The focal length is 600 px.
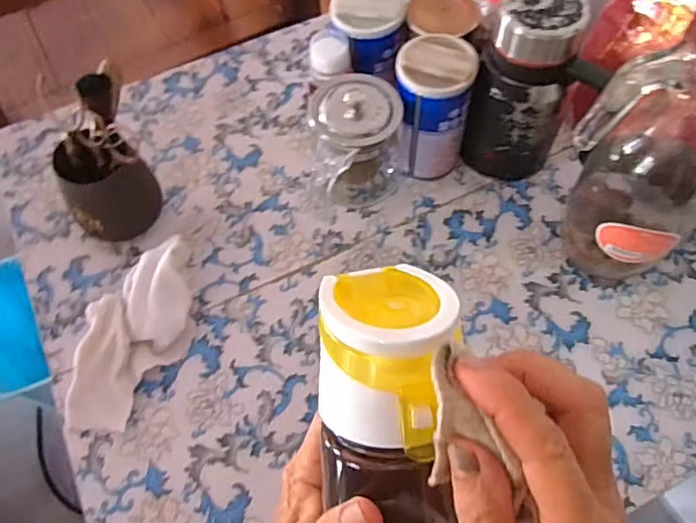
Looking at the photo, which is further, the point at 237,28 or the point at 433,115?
the point at 237,28

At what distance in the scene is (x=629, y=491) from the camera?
17.48 inches

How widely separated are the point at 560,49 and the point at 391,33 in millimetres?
145

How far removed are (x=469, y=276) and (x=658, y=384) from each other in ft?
0.569

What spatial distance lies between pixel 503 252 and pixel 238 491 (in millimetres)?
301

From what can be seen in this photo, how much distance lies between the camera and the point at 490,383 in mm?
219

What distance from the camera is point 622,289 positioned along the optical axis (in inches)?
20.51

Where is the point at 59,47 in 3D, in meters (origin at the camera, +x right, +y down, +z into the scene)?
(-0.420, -0.311, 0.872)

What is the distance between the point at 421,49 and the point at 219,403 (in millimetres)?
333

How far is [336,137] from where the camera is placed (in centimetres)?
49.7

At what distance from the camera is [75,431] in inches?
18.64

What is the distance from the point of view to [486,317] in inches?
20.24

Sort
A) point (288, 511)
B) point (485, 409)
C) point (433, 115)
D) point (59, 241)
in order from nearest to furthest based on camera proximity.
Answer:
point (485, 409), point (288, 511), point (433, 115), point (59, 241)

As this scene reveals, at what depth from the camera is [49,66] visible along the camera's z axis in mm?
851

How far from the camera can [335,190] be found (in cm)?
57.9

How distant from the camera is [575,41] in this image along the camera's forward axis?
46.6 centimetres

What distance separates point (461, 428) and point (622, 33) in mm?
456

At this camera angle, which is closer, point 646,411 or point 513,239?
point 646,411

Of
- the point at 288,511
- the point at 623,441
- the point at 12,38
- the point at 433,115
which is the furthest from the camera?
the point at 12,38

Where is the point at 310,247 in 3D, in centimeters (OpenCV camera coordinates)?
(-3.5, -1.2, 55.1)

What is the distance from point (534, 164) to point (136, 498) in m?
0.452

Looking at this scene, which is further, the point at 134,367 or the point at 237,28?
the point at 237,28

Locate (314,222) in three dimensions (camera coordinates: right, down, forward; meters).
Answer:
(-0.032, -0.036, 0.563)
